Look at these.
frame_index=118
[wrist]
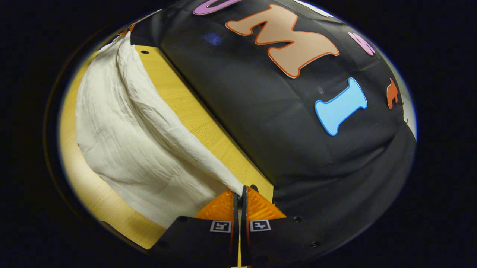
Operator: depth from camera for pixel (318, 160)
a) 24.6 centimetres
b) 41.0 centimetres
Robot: b
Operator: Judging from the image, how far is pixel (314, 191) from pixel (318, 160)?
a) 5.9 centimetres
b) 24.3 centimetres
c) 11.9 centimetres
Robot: b
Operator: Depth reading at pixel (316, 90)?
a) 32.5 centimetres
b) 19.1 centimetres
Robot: a
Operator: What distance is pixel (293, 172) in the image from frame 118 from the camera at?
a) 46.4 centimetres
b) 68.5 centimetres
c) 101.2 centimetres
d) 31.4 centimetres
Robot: a
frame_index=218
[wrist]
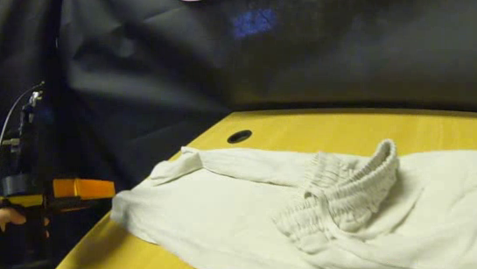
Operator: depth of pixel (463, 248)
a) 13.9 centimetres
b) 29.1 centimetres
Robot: a
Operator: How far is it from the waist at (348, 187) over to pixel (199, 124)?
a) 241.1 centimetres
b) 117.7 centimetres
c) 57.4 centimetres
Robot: c
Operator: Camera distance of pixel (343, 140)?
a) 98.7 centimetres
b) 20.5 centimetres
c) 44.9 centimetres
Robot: c
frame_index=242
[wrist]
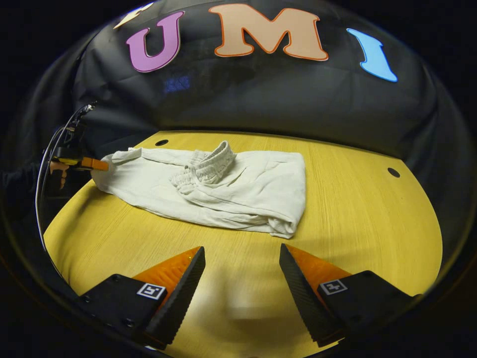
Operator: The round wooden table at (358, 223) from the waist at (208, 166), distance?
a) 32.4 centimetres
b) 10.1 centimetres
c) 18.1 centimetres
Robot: a
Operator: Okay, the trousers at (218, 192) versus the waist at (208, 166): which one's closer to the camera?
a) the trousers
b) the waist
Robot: a
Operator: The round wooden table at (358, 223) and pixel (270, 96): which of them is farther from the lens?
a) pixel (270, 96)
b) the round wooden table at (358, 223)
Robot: a
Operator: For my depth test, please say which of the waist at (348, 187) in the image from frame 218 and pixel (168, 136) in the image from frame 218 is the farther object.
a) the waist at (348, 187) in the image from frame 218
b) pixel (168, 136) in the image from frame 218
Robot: b
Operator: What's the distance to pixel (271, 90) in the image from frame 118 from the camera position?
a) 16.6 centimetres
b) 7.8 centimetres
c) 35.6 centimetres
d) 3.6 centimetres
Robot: c
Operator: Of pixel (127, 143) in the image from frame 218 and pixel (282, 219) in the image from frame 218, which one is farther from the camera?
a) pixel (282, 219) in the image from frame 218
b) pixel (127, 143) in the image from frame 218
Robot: b
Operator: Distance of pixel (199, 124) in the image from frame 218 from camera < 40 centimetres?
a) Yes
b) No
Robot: b
